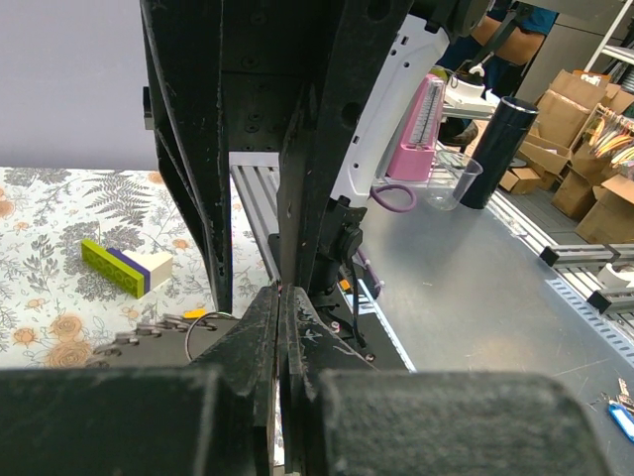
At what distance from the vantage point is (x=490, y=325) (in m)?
0.607

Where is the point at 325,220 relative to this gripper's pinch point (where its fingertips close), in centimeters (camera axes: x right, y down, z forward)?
(2.0, -3.9, 31.9)

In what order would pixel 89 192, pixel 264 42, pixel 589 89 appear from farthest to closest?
pixel 589 89
pixel 89 192
pixel 264 42

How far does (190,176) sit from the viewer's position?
0.137 meters

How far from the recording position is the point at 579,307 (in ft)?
2.276

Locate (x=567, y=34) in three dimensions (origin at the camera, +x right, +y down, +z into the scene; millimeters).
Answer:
(2116, -1729, 3739)

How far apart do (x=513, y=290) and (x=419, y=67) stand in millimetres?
419

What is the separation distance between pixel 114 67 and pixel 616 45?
14.979ft

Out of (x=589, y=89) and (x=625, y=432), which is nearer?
(x=625, y=432)

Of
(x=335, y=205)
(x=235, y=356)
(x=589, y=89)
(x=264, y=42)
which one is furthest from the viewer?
(x=589, y=89)

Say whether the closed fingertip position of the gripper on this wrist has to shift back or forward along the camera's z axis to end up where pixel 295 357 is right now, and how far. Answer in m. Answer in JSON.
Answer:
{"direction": "back", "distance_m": 0.066}

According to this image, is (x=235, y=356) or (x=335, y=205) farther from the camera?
(x=335, y=205)

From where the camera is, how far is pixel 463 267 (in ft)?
2.310

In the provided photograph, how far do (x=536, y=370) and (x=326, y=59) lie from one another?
1.829 feet

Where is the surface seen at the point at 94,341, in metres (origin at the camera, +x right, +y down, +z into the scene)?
(-0.233, 0.108, 0.428)

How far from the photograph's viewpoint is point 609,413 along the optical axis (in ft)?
1.741

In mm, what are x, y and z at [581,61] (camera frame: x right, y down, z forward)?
(2352, -1567, 3929)

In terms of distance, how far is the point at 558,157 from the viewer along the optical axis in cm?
327.0

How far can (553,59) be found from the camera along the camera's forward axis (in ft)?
12.646

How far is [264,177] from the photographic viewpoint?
0.778 meters

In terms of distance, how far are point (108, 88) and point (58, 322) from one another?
15.05 inches

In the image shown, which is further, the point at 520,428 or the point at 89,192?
the point at 89,192

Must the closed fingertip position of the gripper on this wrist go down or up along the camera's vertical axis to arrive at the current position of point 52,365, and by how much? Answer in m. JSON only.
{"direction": "down", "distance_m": 0.104}

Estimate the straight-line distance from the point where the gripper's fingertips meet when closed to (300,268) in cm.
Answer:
1.5

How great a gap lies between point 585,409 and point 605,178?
3.004 meters

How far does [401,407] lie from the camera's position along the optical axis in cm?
3.2

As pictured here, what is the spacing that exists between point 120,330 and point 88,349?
0.037 meters
